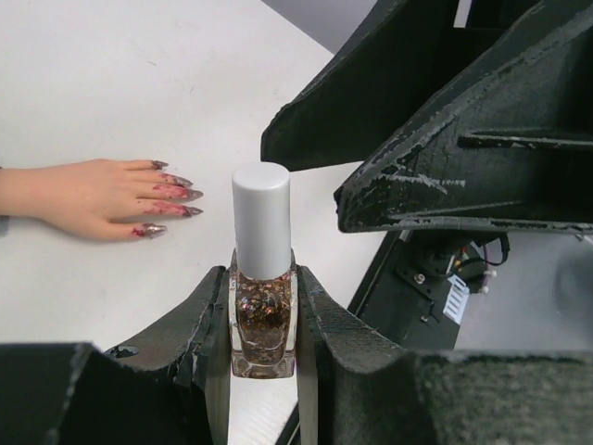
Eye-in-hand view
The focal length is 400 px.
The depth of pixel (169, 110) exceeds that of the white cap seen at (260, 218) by 42.9 cm.
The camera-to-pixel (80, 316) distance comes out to 37.2 cm.
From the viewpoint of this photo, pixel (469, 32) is 15.6 cm away.
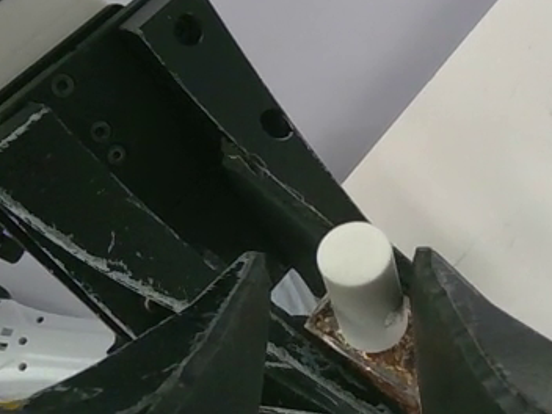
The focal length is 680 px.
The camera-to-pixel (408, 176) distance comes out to 66.5 cm.
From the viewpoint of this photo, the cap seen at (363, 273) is 13.3 cm away.
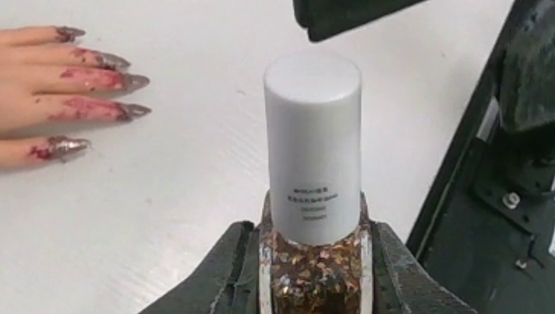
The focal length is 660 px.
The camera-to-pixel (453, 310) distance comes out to 9.4 cm.
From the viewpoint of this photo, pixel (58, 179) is 43.3 cm away.
